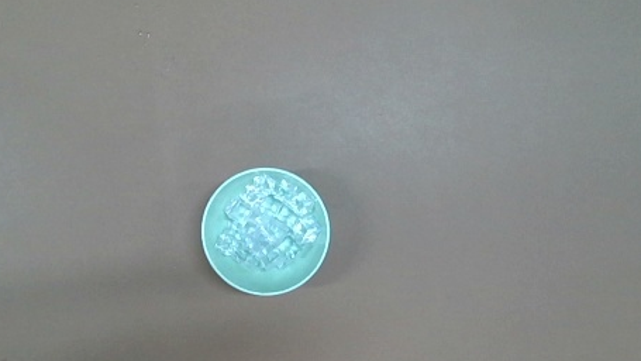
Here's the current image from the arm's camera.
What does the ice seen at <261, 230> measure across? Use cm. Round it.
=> 10 cm
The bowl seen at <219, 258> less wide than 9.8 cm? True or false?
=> false
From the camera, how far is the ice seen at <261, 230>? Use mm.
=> 593 mm
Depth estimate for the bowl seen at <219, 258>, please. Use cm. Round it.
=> 59 cm
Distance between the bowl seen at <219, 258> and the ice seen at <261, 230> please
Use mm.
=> 55 mm
